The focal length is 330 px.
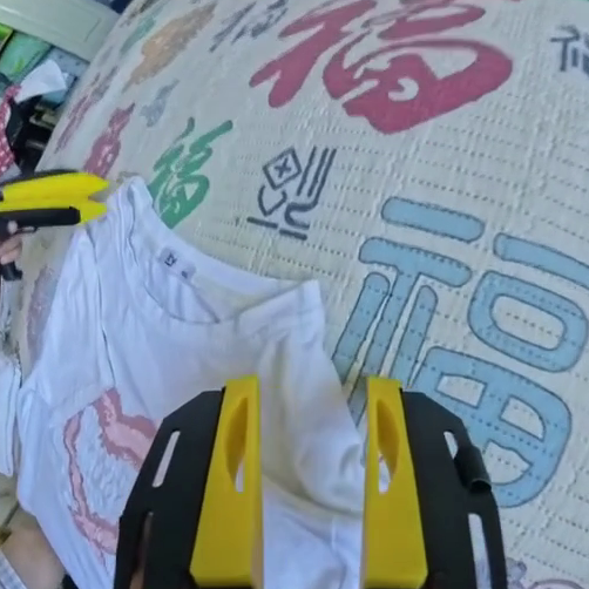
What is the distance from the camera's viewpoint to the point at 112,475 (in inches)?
10.80

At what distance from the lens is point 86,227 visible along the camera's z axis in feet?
1.30

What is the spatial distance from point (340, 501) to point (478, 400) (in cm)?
9.5

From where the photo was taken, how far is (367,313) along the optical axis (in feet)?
0.58

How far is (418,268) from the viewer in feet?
0.55

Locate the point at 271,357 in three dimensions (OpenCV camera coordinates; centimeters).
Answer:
(-1.4, 3.8, 20.0)

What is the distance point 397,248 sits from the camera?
0.18m

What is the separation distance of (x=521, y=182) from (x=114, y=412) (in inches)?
14.46

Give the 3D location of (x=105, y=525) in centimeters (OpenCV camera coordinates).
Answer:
(-22.4, 24.4, 27.5)

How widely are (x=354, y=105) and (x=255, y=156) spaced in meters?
0.08

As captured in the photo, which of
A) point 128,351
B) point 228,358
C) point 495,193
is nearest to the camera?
point 495,193

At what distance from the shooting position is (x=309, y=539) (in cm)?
16.1

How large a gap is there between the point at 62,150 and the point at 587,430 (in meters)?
0.86

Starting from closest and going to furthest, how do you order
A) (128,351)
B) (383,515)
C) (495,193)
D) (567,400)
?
(383,515)
(567,400)
(495,193)
(128,351)

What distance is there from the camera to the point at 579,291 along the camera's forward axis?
4.94 inches

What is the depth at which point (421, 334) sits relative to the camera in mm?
159

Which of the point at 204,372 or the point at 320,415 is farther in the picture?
the point at 204,372

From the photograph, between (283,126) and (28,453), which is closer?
(283,126)

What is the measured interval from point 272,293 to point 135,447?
0.19 m

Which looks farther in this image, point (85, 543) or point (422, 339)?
point (85, 543)

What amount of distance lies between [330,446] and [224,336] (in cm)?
10.4

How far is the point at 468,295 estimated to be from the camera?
15.2cm

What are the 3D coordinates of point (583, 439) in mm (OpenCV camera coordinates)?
(137, 58, 108)
